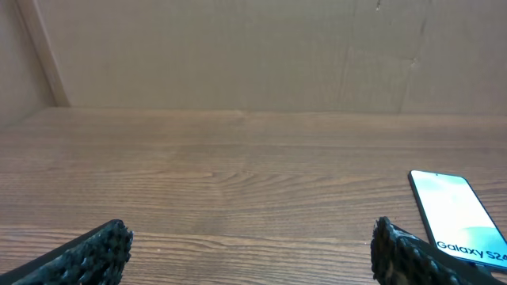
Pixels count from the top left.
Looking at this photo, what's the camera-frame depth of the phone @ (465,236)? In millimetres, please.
288
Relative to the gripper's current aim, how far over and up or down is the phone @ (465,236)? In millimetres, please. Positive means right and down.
[+239, +149]
